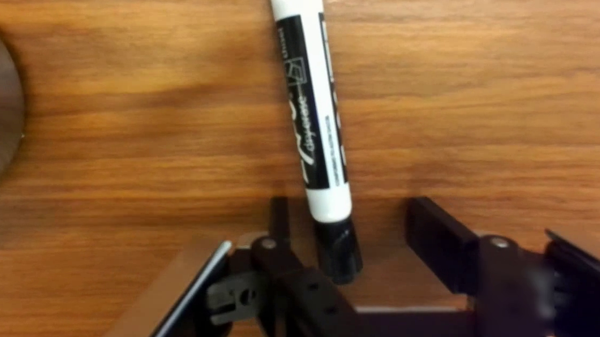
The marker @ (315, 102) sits 0.152m from the camera.
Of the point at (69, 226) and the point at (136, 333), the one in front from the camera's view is the point at (136, 333).
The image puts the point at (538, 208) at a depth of 0.173m.
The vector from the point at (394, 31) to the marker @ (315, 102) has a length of 0.044m.
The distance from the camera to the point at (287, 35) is 0.150m.
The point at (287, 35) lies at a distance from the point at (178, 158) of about 0.069m.
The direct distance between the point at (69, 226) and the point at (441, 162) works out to 0.167m.
